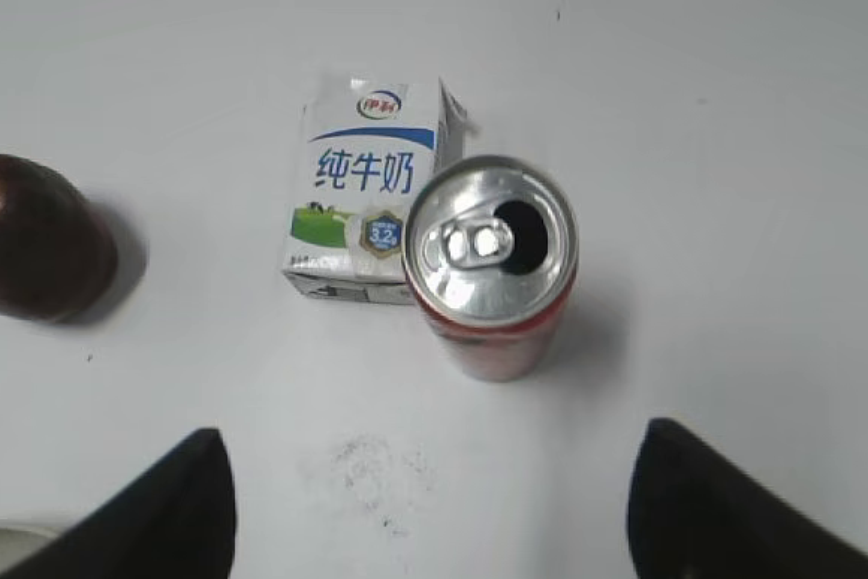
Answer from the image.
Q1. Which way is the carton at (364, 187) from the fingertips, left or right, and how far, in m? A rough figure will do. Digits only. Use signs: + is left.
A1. 0.03

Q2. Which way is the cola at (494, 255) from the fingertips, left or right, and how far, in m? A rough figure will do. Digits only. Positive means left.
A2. -0.02

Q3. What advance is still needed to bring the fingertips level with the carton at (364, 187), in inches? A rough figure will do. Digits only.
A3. 9

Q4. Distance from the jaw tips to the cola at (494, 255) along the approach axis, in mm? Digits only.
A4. 109

